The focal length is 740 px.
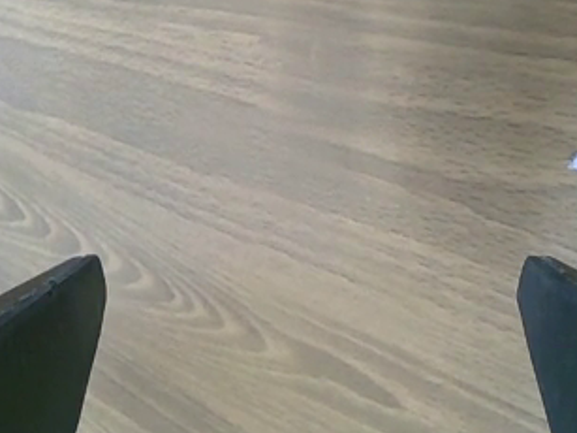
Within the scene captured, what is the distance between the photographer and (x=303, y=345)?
0.26 m

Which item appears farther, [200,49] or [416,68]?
[200,49]

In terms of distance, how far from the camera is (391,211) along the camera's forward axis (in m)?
0.22

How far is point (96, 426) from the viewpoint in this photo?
38.2 cm

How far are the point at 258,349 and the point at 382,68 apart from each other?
122 millimetres

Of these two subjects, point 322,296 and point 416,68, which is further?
point 322,296

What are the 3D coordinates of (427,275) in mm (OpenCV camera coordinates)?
(41, 17, 217)

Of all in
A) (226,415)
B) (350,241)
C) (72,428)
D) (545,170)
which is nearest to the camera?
(72,428)

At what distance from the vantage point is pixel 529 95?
0.18 meters

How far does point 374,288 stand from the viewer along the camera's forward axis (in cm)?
23.2

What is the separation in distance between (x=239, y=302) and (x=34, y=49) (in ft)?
0.51

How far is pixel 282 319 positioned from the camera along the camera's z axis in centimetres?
26.5

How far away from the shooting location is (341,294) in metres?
0.24

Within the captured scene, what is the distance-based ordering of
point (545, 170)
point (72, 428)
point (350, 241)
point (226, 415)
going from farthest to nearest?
point (226, 415)
point (350, 241)
point (545, 170)
point (72, 428)

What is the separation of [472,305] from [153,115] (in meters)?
0.15

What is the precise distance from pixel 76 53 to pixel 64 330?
213mm

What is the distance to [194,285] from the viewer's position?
0.969 ft

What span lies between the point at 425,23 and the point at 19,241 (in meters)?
0.27

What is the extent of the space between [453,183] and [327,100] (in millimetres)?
49

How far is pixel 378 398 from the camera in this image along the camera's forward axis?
244 mm

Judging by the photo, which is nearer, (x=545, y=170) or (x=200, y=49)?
(x=545, y=170)

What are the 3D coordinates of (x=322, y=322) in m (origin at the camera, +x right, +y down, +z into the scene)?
(0.011, 0.036, 0.252)

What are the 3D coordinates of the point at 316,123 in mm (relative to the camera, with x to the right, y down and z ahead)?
(9, -30, 230)
